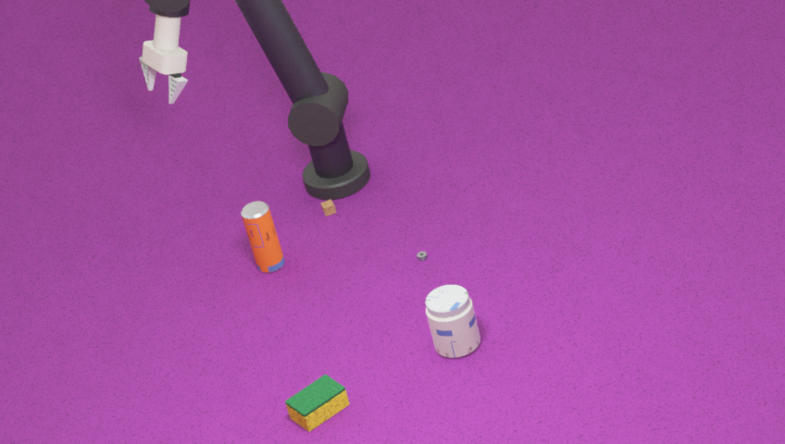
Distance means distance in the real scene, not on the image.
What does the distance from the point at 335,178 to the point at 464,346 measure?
0.623 metres

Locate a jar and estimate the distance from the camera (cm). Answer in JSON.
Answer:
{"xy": [452, 321], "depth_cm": 334.8}

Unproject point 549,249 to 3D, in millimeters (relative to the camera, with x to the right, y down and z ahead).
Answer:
(285, 50, 3601)

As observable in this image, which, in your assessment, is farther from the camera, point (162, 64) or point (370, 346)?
point (162, 64)

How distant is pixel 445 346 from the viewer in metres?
3.383

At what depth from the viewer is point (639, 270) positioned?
3493 millimetres

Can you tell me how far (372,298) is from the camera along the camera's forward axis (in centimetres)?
359.1

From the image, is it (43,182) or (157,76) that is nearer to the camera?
(43,182)

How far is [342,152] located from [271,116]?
381mm

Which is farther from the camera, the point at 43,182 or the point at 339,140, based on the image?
the point at 43,182

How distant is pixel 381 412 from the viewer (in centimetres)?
332.4

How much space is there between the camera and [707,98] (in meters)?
3.900

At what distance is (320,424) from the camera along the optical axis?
3.328 meters

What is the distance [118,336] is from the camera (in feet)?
12.007

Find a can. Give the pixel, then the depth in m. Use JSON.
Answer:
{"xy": [263, 237], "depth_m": 3.673}

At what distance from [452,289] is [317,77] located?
0.607 m

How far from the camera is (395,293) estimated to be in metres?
3.588

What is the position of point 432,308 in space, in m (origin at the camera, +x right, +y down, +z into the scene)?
(0.068, 0.146, 3.352)

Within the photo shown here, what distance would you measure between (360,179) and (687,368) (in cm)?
89.2
